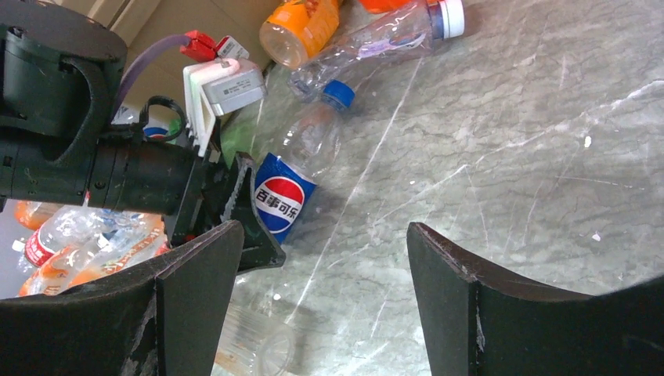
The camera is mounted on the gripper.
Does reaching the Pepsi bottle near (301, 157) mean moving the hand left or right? Left.
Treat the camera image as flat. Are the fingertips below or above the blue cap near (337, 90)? Below.
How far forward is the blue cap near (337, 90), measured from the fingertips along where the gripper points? Roughly 20.9 centimetres.
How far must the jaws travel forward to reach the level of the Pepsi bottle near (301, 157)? Roughly 15.8 centimetres.
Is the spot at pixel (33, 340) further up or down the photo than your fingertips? Down.
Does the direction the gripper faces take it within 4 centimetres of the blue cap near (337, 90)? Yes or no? No.
